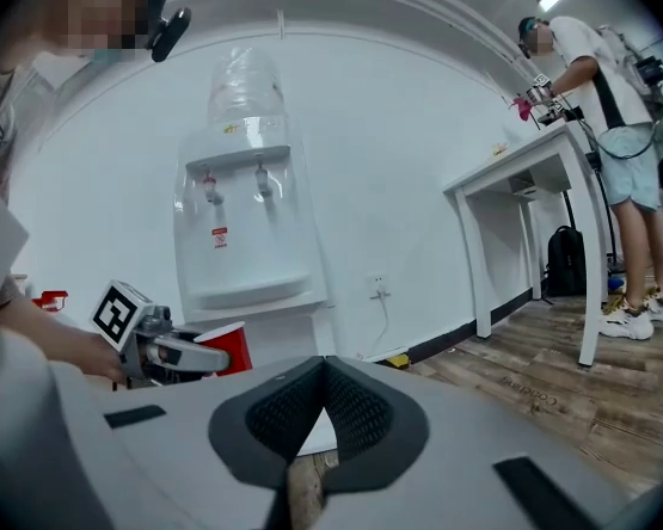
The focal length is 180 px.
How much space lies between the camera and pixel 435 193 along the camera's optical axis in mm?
786

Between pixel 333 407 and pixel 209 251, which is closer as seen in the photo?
pixel 333 407

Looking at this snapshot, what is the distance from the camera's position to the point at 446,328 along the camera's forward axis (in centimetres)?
73.6

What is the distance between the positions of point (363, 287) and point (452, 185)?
655 millimetres

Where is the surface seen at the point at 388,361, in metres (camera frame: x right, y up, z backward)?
(0.232, -0.387, -0.659)

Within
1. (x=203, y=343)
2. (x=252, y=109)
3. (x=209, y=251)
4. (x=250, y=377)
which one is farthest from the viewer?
(x=252, y=109)

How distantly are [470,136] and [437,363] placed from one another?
4.694 feet

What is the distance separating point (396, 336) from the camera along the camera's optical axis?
26.86 inches

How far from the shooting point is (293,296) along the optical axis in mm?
338

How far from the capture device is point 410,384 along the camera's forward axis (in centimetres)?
6.5

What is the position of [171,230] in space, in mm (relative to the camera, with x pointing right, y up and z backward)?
(-610, 133, -550)

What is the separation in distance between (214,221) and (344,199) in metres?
0.483

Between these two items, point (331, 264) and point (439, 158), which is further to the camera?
point (439, 158)

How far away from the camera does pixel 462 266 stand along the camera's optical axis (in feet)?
2.572

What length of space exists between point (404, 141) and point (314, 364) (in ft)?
3.424

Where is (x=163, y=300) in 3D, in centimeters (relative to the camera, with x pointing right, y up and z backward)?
(-62.8, -12.9, -52.0)

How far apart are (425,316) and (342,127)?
36.81 inches

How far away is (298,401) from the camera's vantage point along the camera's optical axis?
0.234 feet

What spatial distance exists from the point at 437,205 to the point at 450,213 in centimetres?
8.9

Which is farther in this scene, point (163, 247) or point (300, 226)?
point (163, 247)

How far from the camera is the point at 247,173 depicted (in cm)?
37.1

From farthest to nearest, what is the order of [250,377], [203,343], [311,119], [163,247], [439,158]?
[439,158] → [311,119] → [163,247] → [203,343] → [250,377]

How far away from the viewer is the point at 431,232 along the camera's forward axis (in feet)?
2.489
